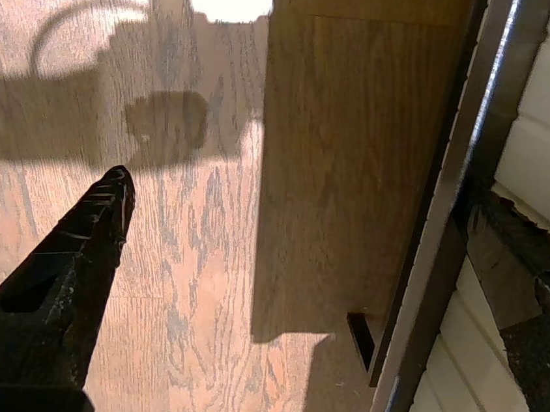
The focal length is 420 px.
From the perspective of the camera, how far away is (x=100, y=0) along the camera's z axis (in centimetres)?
33.8

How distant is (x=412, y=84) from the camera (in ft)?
1.345

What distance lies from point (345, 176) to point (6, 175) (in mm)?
333

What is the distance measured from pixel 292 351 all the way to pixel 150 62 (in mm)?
395

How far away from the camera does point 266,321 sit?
52.3 centimetres

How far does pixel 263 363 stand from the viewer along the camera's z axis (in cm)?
56.0

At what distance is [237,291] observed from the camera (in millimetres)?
496

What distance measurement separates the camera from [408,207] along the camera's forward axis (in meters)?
0.472

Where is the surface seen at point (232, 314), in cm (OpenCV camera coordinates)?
(-5.2, 13.2, 51.0)

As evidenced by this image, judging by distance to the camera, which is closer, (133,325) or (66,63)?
(66,63)

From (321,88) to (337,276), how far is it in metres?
0.224

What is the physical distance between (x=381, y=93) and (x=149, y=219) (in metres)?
0.264

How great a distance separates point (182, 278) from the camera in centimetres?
47.6

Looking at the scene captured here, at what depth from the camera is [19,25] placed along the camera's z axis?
0.332m

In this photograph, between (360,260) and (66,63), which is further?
(360,260)

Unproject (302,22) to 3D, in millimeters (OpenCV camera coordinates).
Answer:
(23, -159, 367)
